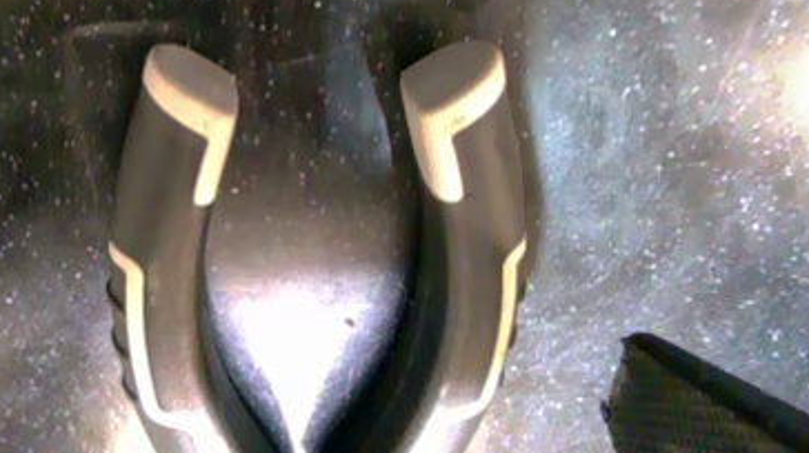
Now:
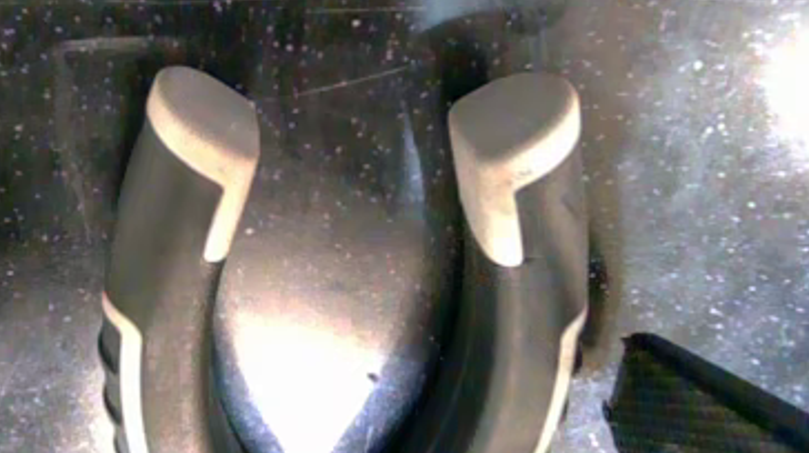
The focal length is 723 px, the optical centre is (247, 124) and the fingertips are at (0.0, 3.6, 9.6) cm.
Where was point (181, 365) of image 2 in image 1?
[178, 301]
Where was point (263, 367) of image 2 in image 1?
[252, 316]
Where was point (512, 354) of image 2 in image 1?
[462, 281]
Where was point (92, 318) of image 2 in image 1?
[100, 274]
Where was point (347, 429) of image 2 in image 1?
[330, 372]
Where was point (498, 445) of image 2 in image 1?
[457, 366]
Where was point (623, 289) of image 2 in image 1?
[566, 235]
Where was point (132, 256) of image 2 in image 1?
[133, 206]
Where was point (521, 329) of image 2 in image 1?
[467, 258]
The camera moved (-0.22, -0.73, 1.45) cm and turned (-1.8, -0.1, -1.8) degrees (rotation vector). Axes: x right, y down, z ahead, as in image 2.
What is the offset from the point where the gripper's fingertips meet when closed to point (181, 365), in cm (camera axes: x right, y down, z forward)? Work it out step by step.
In image 1: (178, 301)
Lens distortion: small
Without the rotation = (178, 301) rotated by (1.8, 0.1, 1.8) degrees = (175, 275)
Disparity in y = 275 - 365 = -90 px
Pixels from centre = 275 - 124 = 151 px
Depth = (focal length × move down - pixels from centre × move ahead) / disparity = (723 × (-0.73) - 151 × 1.45) / (-90) = (-527.79 - 218.95) / (-90) = -746.74 / (-90) = 8.3 cm
Right of the camera = (x - centre x) × depth / focal length = (181 - 247) × 8.3 / 723 = -0.8 cm
Down from the camera = (y - centre y) × depth / focal length = (365 - 124) × 8.3 / 723 = 2.8 cm
From the fingertips = (right, down, depth) - fingertips = (-0.8, 2.8, 8.3) - (0.0, 3.6, 9.6) = (-0.8, -0.8, -1.3) cm
Between the fingers? maybe
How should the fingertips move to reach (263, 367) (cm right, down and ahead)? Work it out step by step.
In image 1: (252, 316)
Lens distortion: small
Without the rotation = (252, 316) rotated by (1.8, 0.1, 1.8) degrees = (248, 292)
Disparity in y = 292 - 367 = -75 px
Pixels from centre = 292 - 124 = 168 px
Depth = (focal length × move down - pixels from centre × move ahead) / disparity = (723 × (-0.73) - 168 × 1.45) / (-75) = (-527.79 - 243.6) / (-75) = -771.39 / (-75) = 10.3 cm
Right of the camera = (x - centre x) × depth / focal length = (263 - 247) × 10.3 / 723 = 0.2 cm
Down from the camera = (y - centre y) × depth / focal length = (367 - 124) × 10.3 / 723 = 3.5 cm
From the fingertips = (right, down, depth) - fingertips = (0.2, 3.5, 10.3) - (0.0, 3.6, 9.6) = (0.2, -0.1, 0.7) cm
Between the fingers? maybe
